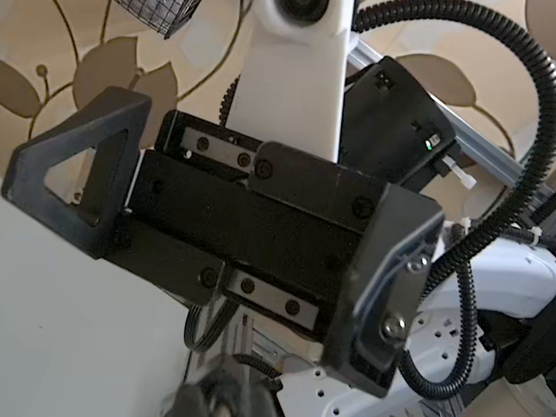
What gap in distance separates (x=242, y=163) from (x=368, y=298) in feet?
0.308

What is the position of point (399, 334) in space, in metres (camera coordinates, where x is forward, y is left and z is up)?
(0.179, -0.038, -0.036)

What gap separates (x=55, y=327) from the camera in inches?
22.76

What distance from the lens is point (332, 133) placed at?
203mm

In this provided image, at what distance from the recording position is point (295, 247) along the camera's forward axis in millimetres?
208

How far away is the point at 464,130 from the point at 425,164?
43.2cm

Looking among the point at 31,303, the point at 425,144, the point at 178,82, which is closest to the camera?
the point at 425,144

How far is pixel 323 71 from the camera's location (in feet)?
0.650

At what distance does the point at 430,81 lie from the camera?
2.242 feet

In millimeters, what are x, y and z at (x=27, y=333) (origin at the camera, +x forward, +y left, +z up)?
(547, 267, -121)

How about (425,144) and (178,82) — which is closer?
(425,144)

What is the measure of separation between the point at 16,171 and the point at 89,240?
0.190ft

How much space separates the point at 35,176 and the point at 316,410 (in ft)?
1.263

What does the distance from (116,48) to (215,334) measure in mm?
563

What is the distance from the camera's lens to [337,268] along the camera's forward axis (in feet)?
0.672

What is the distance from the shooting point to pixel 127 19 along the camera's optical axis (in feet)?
2.148

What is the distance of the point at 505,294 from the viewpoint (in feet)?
1.456

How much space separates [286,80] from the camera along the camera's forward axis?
0.205m

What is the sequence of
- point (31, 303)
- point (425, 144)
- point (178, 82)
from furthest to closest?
point (178, 82), point (31, 303), point (425, 144)

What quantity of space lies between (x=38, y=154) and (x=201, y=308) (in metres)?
0.097

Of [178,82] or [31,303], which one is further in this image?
[178,82]

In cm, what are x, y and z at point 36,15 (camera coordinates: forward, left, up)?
(65.1, 33.3, 24.8)
